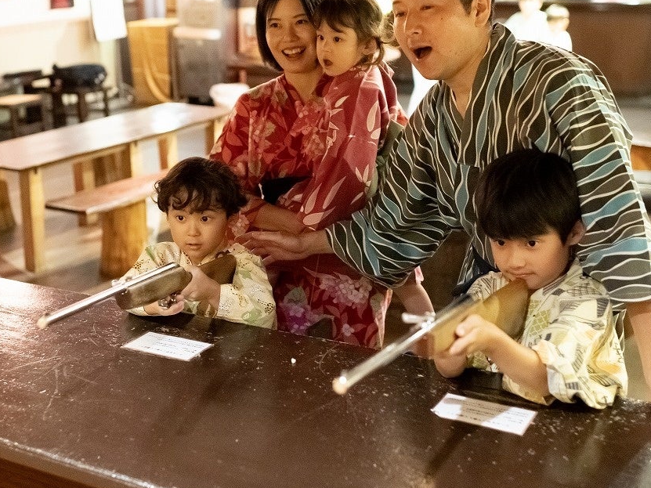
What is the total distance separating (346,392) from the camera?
68.8 inches

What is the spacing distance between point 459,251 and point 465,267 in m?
2.02

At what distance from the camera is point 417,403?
171cm

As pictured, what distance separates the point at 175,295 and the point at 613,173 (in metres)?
0.98

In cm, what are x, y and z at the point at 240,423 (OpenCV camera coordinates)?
(-15, 32, 163)

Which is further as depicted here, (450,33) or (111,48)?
(111,48)

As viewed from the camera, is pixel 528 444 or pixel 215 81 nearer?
pixel 528 444

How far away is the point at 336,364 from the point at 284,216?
89 centimetres

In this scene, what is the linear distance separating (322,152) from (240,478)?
1389 millimetres

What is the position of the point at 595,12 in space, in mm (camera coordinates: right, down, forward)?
(3182, -2729, 10985)

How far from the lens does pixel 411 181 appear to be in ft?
7.44

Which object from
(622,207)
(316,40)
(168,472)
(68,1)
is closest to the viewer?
(168,472)

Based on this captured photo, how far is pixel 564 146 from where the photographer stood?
187 cm

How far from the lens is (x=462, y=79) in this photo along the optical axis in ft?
6.72

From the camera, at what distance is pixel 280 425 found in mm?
1626

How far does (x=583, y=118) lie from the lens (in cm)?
181

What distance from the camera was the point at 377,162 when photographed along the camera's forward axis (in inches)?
106

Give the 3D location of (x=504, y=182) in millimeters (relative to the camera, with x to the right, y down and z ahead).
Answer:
(338, -116, 1761)

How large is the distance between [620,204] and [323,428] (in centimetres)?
69

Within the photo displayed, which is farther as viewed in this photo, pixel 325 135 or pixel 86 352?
pixel 325 135

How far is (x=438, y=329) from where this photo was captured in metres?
1.44

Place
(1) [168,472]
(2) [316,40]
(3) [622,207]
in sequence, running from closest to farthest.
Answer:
(1) [168,472] < (3) [622,207] < (2) [316,40]

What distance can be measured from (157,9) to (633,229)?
36.7 feet
